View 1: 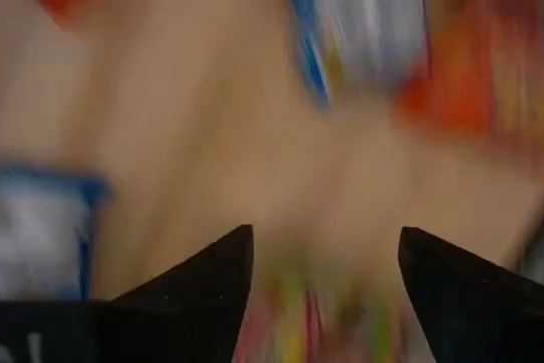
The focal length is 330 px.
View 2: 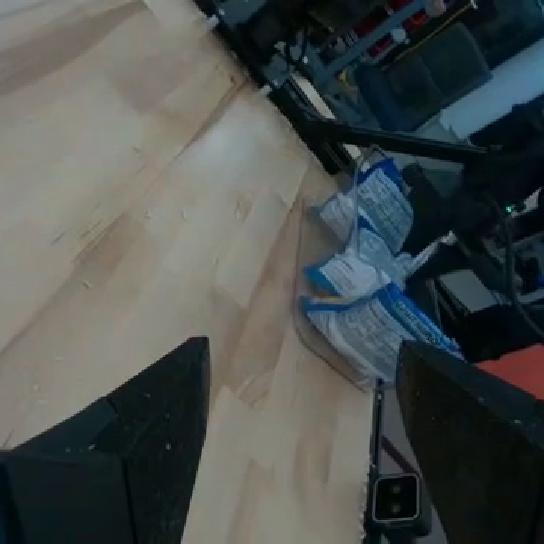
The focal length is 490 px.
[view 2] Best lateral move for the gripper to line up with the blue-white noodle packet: right.
